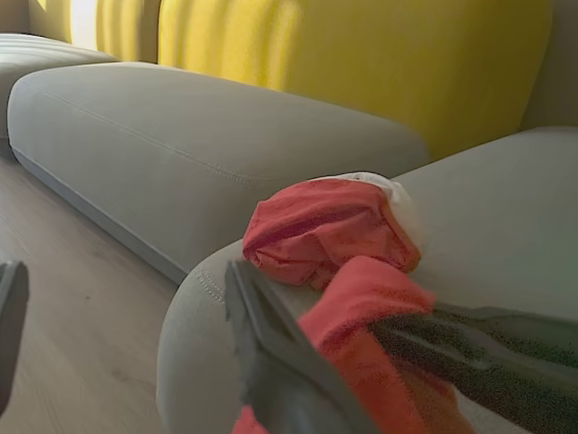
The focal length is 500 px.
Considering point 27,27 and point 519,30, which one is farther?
point 27,27

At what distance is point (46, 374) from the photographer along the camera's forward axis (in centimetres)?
81.3

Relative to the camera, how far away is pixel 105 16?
193.4cm

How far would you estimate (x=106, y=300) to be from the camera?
1.031 meters

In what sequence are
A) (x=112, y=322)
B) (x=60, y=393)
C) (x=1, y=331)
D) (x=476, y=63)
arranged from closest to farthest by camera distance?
(x=1, y=331), (x=60, y=393), (x=112, y=322), (x=476, y=63)

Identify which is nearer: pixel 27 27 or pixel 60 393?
pixel 60 393

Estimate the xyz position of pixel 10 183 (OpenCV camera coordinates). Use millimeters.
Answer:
(-913, -113, 1505)

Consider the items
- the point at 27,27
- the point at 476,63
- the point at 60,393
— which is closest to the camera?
the point at 60,393

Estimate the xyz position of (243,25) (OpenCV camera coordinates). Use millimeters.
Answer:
(-131, -565, 1492)

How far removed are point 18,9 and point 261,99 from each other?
1.953 metres

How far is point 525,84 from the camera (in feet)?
4.371

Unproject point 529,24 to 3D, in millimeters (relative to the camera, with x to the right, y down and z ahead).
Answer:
(505, -419, 1255)

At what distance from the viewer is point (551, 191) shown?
0.813 metres

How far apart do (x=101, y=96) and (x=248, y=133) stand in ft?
1.521

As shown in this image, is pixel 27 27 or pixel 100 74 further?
pixel 27 27

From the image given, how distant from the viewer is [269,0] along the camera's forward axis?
1.428 m

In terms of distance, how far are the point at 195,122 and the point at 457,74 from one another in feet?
1.881

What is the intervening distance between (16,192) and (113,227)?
1.627 feet

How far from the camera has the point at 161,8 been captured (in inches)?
69.80

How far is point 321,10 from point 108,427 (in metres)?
1.095

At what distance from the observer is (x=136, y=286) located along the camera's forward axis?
1097mm

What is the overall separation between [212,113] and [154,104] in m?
0.151

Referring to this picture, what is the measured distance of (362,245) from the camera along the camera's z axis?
49.9 cm
